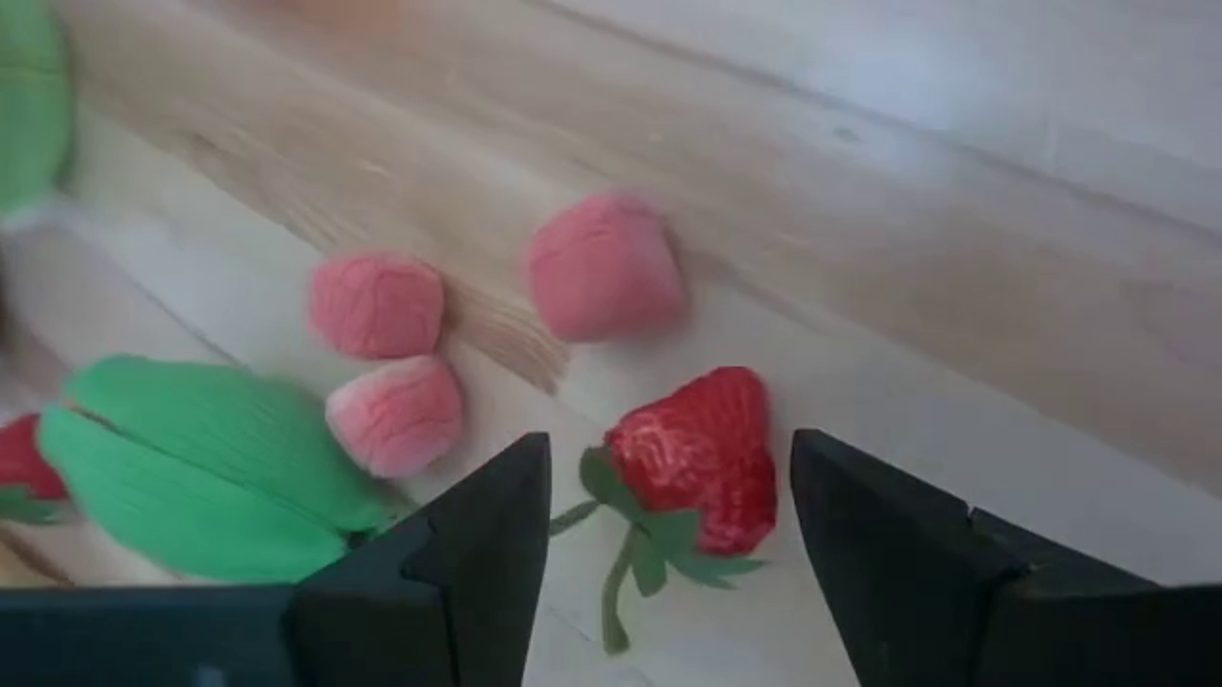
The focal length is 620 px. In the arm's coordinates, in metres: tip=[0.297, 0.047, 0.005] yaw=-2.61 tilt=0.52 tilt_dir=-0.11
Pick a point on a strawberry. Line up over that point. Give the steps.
Strawberry: pixel (703, 458)
Where the gripper would land: (673, 453)
Error right in the image: about 0.007 m
Error up in the image: about 0.002 m
Image right, in the arm's axes = (cos(yaw), sin(yaw)) = (cos(-2.61), sin(-2.61)) = (-0.862, -0.507)
Image up, in the arm's axes = (-sin(yaw), cos(yaw)) = (0.507, -0.862)
Move = error right * image right + error up * image up = 0.007 * (-0.862, -0.507) + 0.002 * (0.507, -0.862) = (-0.005, -0.005) m
New position = tip + move = (0.297, 0.047) + (-0.005, -0.005) = (0.292, 0.042) m
Length of the move = sqrt((-0.005)^2 + (-0.005)^2) = 0.007 m
Lined up to begin with (within 0.02 m)? 0.007 < 0.02, so yes
